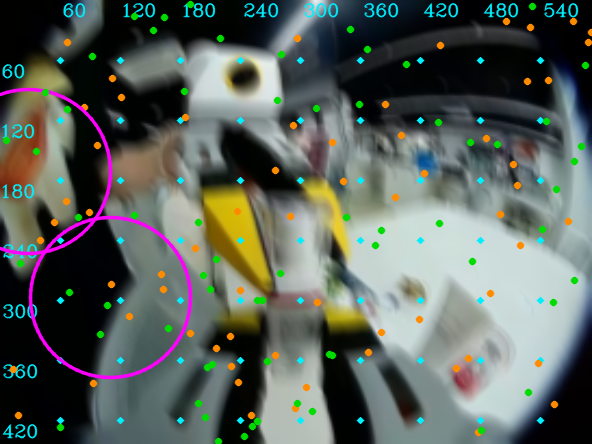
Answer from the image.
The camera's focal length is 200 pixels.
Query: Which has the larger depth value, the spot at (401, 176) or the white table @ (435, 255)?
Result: the spot at (401, 176)
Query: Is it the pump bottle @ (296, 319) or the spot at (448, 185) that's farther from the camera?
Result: the spot at (448, 185)
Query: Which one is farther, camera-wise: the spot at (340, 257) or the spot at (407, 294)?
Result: the spot at (407, 294)
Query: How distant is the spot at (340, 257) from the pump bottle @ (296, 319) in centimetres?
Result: 3.7 cm
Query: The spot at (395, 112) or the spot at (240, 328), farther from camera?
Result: the spot at (395, 112)
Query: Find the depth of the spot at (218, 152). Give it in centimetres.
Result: 10.9 cm
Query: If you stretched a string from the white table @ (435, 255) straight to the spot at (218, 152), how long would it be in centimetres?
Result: 61.7 cm
